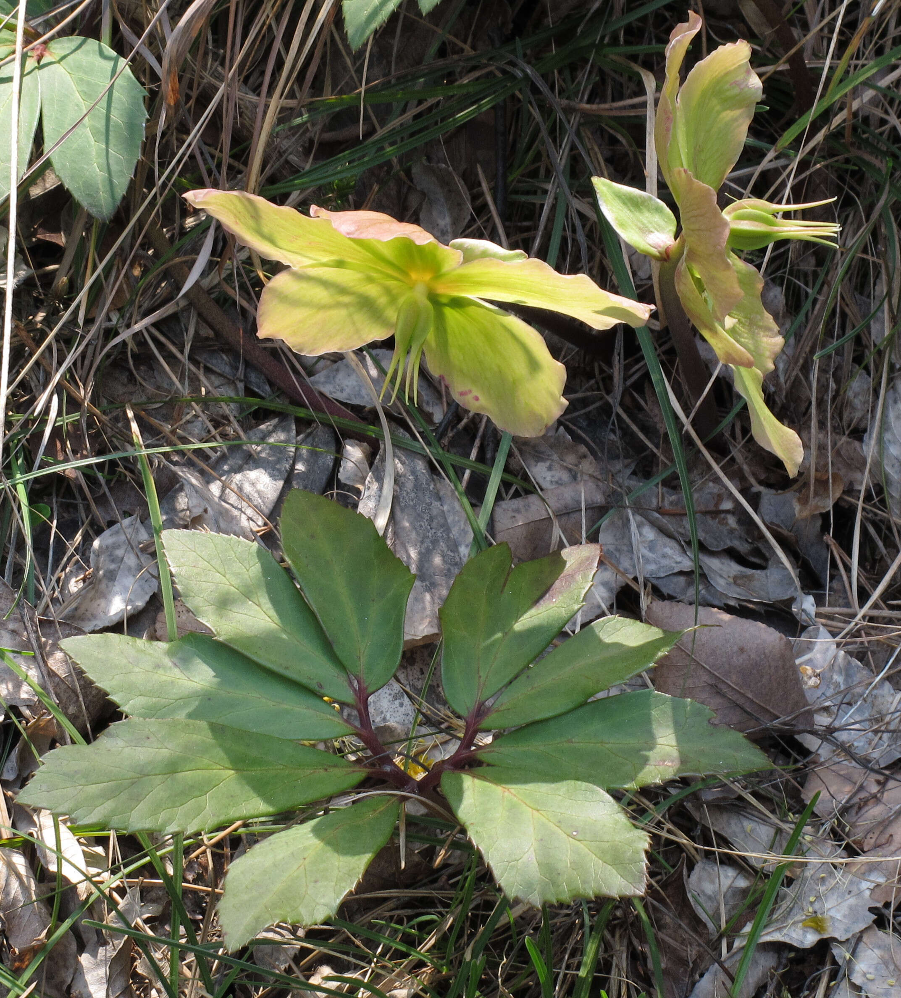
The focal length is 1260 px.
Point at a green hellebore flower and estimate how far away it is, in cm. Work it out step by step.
Position in the image: (705, 229)
Edges: (678, 25), (789, 472)
Apparent size = √((789 - 678)² + (472 - 25)²) = 461 px
Actual size ≈ 9.4 cm
Distance from the camera = focal length · actual size / apparent size = 1260 · 9.4 / 461 = 25.7 cm
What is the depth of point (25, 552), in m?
0.309
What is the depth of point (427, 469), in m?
0.321
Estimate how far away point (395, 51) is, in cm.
33.0
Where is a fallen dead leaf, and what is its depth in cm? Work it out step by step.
Position in the image: (730, 667)
Edges: (647, 617), (810, 718)
Apparent size = √((810 - 647)² + (718 - 617)²) = 192 px
Actual size ≈ 4.4 cm
Distance from the camera = focal length · actual size / apparent size = 1260 · 4.4 / 192 = 28.9 cm
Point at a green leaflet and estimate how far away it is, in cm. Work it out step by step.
Position in the image: (184, 776)
Edges: (22, 791), (363, 770)
Apparent size = √((363 - 22)² + (791 - 770)²) = 342 px
Actual size ≈ 6.5 cm
Distance from the camera = focal length · actual size / apparent size = 1260 · 6.5 / 342 = 23.9 cm
